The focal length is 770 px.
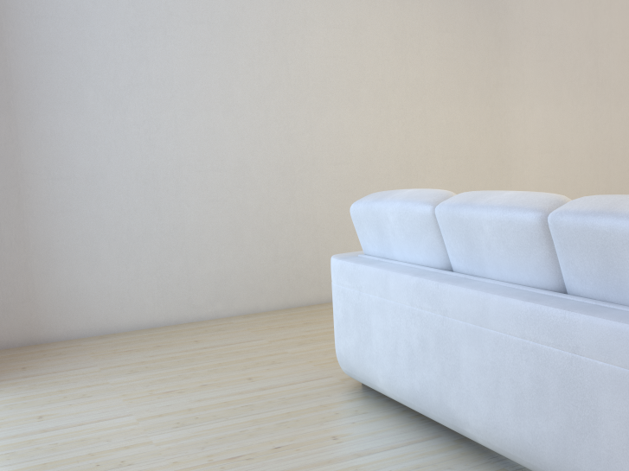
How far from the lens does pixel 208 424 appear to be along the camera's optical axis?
2946 mm

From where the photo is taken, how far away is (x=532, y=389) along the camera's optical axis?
83.1 inches

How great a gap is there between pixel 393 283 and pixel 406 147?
110 inches

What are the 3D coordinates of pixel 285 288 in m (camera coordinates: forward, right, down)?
(5.13, -0.19, 0.35)

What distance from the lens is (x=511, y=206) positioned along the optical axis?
2.27 metres

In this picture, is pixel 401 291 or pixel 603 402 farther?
pixel 401 291

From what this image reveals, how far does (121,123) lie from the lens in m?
4.63

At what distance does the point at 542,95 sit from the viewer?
5904mm

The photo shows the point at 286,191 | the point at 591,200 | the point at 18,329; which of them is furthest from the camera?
the point at 286,191

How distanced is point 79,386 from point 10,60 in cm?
193

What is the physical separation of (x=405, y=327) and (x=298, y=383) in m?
0.86

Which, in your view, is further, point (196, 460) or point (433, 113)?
point (433, 113)

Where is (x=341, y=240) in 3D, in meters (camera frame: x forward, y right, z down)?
(5.28, 0.19, 0.04)

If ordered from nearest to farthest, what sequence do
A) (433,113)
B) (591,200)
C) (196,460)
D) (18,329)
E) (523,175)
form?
(591,200) → (196,460) → (18,329) → (433,113) → (523,175)

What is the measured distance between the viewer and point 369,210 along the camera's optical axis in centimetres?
306

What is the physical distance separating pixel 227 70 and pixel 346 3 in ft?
3.16

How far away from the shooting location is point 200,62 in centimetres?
480

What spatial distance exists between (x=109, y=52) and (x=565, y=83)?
347 centimetres

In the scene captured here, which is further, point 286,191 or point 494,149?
point 494,149

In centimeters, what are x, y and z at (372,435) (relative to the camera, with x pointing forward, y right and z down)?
(272, 21, 72)

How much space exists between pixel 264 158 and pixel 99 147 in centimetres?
103

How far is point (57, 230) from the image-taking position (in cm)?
452

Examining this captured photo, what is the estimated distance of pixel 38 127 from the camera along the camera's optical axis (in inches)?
175
